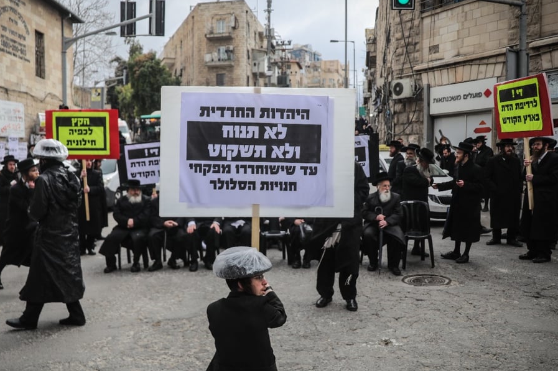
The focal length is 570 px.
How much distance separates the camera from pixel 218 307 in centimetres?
364

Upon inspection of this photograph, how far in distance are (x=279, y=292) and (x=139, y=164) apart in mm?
4347

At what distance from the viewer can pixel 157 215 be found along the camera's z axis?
372 inches

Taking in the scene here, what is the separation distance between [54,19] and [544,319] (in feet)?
85.1

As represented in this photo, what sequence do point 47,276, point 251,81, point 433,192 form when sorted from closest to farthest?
1. point 47,276
2. point 433,192
3. point 251,81

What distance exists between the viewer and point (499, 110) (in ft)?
32.4

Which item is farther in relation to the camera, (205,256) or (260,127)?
(205,256)

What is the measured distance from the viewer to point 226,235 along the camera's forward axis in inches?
366

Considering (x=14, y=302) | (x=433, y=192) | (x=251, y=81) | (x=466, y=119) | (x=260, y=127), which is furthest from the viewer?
(x=251, y=81)

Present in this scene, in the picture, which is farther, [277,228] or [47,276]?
[277,228]

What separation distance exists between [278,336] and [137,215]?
465 cm

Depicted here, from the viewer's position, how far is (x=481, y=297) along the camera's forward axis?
694cm

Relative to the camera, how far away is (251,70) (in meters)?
72.8

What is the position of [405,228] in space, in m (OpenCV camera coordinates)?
(2.04, 0.69, 9.23)

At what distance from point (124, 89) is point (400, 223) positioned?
45.8 metres

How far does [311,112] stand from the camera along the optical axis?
4.29m

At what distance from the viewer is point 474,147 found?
1363cm

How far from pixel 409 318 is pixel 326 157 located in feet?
8.66

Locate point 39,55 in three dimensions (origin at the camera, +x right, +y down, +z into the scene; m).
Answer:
(-10.72, -5.82, 25.22)

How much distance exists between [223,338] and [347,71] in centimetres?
5259

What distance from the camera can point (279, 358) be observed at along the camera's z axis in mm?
4958

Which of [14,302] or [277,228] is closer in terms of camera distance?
[14,302]

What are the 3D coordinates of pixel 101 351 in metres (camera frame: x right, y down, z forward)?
(-1.64, 1.53, 5.14)
